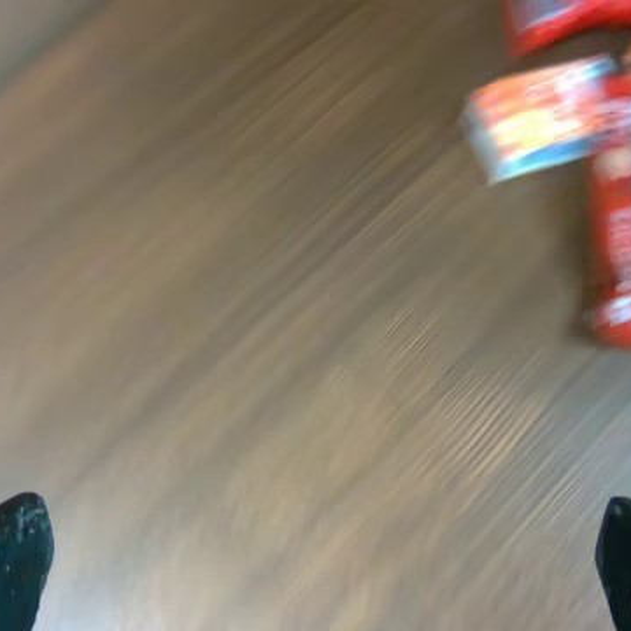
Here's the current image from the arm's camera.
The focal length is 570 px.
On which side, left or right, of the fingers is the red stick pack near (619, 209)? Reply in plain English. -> For alignment with the red stick pack near (619, 209), the direction of travel is right.
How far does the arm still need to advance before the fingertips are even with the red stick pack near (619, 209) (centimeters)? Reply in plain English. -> Along the tool axis, the red stick pack near (619, 209) sits beyond the tool tip by 24 cm.
